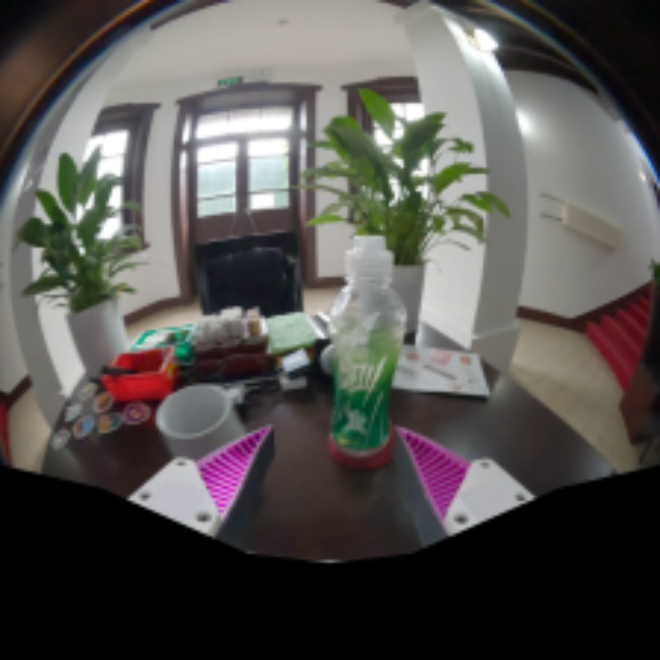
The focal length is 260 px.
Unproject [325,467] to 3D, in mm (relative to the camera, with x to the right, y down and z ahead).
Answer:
(-7, 156, 261)

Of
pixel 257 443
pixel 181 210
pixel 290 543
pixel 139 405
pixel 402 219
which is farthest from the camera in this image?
pixel 181 210

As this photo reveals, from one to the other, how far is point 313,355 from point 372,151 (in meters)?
0.386

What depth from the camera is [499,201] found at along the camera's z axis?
0.455 meters

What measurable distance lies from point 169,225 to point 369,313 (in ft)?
11.469

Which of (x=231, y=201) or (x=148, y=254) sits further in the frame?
(x=231, y=201)

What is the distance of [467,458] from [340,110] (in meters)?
3.816

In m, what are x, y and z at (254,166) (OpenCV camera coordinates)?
(-1.056, -2.231, 2.914)

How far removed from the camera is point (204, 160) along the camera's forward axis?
2.623 metres

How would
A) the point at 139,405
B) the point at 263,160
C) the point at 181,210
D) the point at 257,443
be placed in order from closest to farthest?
1. the point at 257,443
2. the point at 139,405
3. the point at 181,210
4. the point at 263,160

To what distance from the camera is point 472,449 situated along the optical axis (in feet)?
0.859

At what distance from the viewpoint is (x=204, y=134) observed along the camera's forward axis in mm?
2398

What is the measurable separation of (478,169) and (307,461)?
2.161 feet

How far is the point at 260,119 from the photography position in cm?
255.3

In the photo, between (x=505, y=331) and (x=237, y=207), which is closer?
(x=505, y=331)

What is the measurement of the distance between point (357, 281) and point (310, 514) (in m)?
0.224

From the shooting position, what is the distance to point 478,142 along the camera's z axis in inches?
31.01

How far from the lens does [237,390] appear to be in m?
0.360

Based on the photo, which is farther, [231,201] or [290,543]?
[231,201]

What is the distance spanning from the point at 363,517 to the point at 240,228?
3.680 metres

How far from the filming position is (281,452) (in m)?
0.280

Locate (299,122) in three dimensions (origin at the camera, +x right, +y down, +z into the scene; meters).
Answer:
(-0.455, -2.885, 2.696)

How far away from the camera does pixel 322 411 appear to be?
0.350m
